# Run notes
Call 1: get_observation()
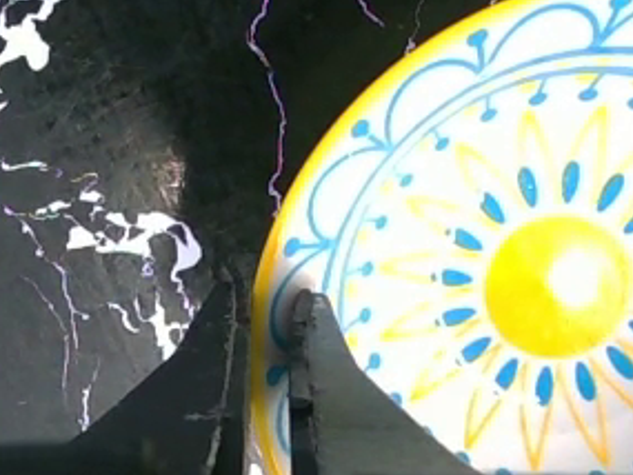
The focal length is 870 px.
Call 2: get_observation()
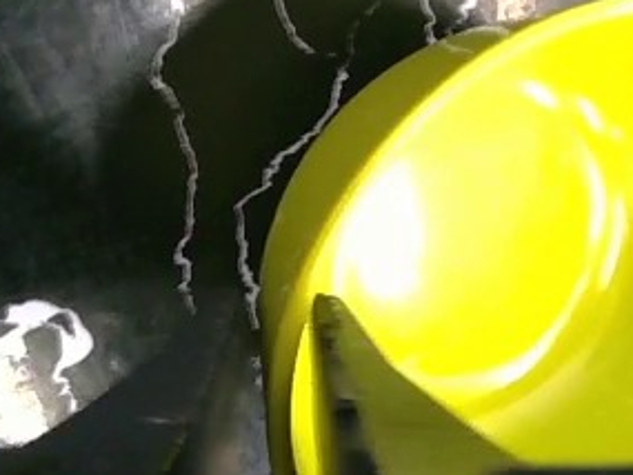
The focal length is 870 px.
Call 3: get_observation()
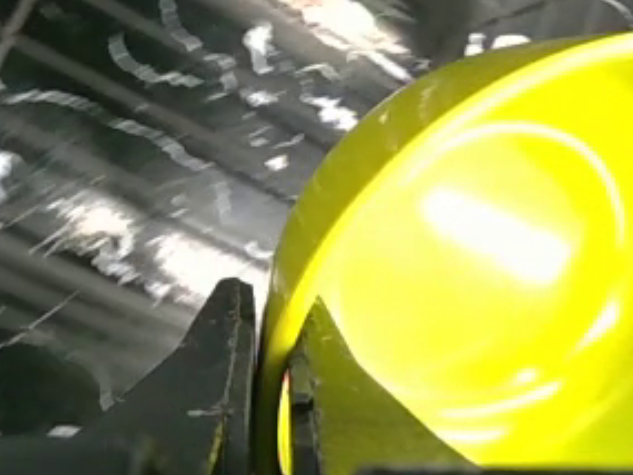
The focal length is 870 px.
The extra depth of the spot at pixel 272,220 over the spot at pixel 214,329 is 26.3 cm.
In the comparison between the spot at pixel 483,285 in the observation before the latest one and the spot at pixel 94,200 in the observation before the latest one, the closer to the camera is the spot at pixel 94,200 in the observation before the latest one.
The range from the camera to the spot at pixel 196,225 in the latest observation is 36.7 cm.
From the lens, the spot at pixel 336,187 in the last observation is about 12.0 cm away.
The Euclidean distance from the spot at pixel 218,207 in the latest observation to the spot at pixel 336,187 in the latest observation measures 25.5 cm.
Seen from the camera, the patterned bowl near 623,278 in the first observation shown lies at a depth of 18.8 cm.
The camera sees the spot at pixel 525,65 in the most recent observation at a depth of 11.0 cm.
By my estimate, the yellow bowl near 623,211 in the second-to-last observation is 18.1 cm from the camera.
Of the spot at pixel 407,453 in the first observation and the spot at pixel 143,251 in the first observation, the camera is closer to the spot at pixel 407,453 in the first observation.
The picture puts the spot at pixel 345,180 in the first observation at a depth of 15.1 cm.
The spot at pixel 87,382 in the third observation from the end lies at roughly 21.2 cm from the camera.
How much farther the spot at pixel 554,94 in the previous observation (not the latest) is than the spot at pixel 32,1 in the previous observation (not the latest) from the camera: 3.1 cm.
